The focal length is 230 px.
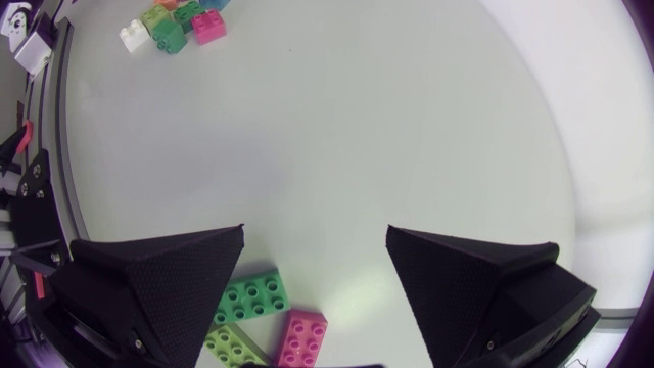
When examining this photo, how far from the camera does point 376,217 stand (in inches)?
8.06

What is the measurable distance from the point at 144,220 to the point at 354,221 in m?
0.188

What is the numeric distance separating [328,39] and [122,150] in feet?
0.816

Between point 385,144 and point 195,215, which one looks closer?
point 195,215

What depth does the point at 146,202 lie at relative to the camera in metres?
0.163

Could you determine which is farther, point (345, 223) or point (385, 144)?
point (385, 144)

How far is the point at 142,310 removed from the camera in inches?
1.56

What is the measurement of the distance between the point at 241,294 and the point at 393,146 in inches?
7.53

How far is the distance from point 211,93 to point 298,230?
14.9 centimetres

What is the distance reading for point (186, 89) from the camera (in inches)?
7.47

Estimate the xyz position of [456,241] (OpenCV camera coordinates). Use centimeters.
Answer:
(4.9, 2.5, 6.9)

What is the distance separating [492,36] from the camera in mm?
349

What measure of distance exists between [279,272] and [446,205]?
0.183 metres

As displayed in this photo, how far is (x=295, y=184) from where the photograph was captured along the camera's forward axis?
0.195m

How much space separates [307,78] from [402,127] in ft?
0.359

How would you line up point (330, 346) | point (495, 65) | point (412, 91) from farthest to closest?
1. point (495, 65)
2. point (412, 91)
3. point (330, 346)

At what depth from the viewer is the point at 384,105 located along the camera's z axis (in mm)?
230

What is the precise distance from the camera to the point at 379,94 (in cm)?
23.2

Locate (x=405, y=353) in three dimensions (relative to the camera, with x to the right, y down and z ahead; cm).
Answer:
(9.4, 19.7, 18.3)

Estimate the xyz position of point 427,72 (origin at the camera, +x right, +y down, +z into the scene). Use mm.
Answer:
(141, -129, 258)

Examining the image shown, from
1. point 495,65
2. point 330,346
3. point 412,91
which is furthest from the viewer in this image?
point 495,65

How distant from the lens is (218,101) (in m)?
0.194

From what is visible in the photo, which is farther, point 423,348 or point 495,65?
point 495,65
